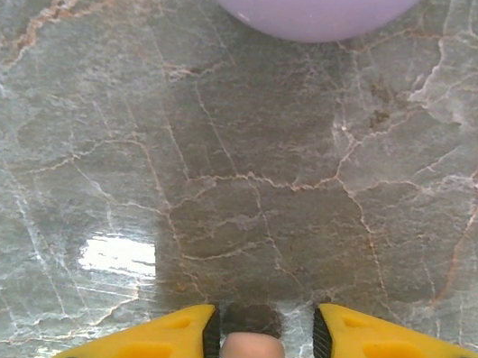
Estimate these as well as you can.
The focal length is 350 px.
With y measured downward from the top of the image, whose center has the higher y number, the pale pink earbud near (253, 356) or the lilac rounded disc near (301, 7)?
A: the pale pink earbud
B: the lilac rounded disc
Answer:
A
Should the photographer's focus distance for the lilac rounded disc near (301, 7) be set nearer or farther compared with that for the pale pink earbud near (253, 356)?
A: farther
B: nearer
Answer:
B
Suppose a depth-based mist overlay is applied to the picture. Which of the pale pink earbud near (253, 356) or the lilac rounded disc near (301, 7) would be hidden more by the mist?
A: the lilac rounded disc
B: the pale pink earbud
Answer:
B
